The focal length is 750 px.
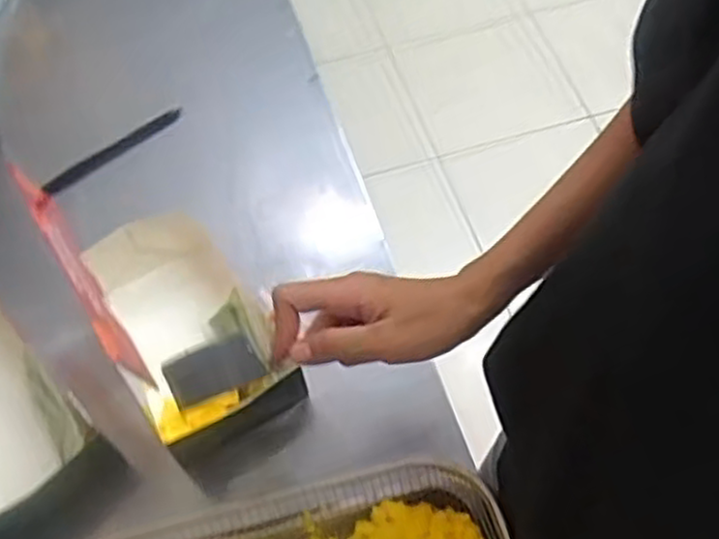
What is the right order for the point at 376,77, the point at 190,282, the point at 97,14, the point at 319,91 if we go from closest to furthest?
the point at 190,282
the point at 319,91
the point at 97,14
the point at 376,77

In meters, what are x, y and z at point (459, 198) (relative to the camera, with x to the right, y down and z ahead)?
(0.233, -0.151, 1.742)

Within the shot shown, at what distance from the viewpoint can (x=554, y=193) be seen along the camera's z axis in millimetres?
460

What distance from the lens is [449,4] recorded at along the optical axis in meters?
1.969

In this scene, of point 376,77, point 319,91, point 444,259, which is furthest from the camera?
point 376,77

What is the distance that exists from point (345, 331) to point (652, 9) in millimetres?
247

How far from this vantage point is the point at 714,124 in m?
0.447

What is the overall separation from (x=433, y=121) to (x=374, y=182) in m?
0.226

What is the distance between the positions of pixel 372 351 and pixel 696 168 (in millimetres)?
225

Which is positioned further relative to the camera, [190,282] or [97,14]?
[97,14]

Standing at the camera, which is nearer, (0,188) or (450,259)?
(0,188)

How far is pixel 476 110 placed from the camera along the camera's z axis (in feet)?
5.948

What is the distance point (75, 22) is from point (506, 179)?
1.075m

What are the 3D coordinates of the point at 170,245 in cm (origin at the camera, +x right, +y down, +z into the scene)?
(-15.4, -1.6, 63.9)

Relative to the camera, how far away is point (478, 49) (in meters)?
1.888

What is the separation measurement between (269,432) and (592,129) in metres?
1.408

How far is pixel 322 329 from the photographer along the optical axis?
440mm

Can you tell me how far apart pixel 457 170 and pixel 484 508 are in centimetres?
131.7

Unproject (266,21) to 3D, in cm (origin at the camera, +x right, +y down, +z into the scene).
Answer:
(-8.8, -23.7, 79.4)

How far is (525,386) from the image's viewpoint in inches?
18.80

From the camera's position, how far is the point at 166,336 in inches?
24.10

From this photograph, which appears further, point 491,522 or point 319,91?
point 319,91

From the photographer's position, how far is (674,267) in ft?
1.530
